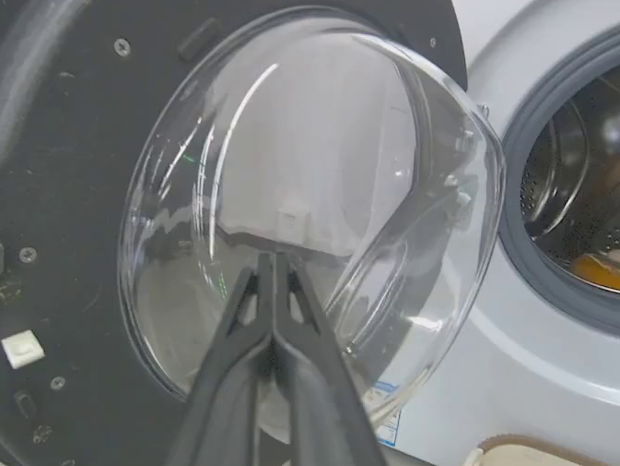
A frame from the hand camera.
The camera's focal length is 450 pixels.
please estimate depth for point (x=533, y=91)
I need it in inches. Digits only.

18.9

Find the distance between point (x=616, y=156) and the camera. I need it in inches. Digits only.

31.2

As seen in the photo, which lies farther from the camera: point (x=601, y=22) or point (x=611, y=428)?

point (x=611, y=428)

